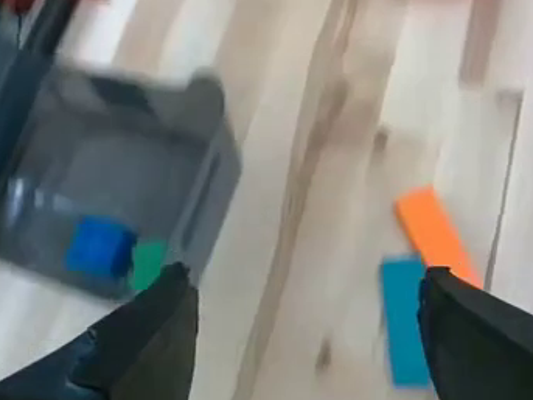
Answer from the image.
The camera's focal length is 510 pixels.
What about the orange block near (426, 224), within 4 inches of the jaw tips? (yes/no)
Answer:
no
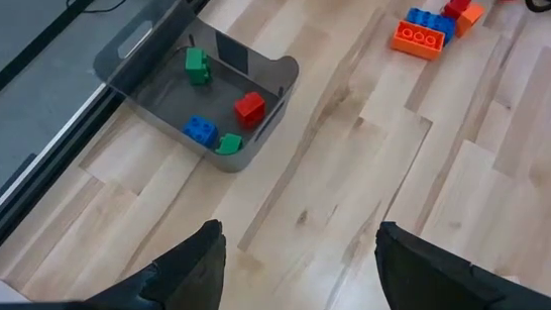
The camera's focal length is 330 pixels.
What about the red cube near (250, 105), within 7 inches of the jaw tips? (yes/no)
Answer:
no
